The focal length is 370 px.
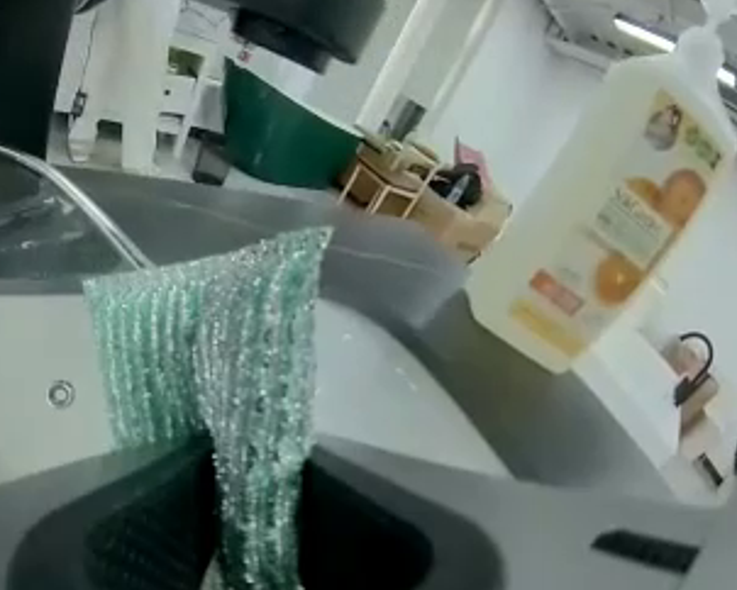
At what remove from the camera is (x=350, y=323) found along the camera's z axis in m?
0.217

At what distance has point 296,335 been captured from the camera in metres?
0.091

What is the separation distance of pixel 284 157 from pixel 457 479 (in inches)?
89.21

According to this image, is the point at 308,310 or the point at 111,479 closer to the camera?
the point at 111,479

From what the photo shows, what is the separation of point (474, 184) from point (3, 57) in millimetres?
2742

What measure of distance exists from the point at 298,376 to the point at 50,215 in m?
0.128

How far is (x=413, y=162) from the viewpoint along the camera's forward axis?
8.180ft

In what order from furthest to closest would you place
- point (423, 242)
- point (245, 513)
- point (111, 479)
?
point (423, 242) > point (245, 513) > point (111, 479)

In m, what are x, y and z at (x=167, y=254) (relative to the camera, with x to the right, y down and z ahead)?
(-0.089, -0.017, 0.147)

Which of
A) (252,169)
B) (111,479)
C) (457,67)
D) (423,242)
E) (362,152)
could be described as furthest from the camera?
(457,67)

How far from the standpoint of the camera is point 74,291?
109mm

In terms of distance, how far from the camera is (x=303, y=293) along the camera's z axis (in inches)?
3.68

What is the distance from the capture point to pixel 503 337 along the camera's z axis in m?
0.274

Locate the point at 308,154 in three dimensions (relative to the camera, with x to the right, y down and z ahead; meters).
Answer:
(-0.346, -0.887, 2.214)

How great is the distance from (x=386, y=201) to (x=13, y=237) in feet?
7.975

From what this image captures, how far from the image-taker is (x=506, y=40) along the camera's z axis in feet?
10.835

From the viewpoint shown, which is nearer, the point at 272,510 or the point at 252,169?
the point at 272,510

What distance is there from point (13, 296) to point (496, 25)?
13.825 feet

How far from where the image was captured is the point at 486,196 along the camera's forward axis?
2701 millimetres

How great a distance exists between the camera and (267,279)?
91 mm

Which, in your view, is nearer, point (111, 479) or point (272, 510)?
point (111, 479)

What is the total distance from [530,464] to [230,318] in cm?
19.0

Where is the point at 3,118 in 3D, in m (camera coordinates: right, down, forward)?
(-0.119, -0.060, 0.074)
